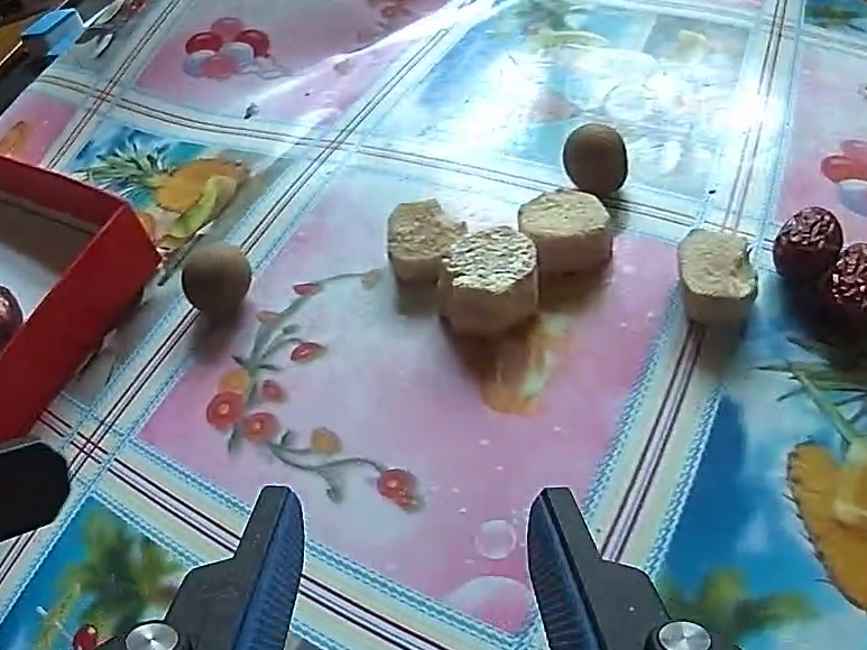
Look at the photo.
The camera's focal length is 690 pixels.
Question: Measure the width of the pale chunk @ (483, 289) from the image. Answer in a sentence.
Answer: The breadth of the pale chunk @ (483, 289) is about 2.6 cm.

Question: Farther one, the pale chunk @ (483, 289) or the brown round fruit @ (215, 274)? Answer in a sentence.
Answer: Given the pale chunk @ (483, 289) and the brown round fruit @ (215, 274), the farther one from the lens is the brown round fruit.

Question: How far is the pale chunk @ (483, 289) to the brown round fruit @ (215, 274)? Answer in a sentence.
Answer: The Euclidean distance from the pale chunk @ (483, 289) to the brown round fruit @ (215, 274) measures 8.5 cm.

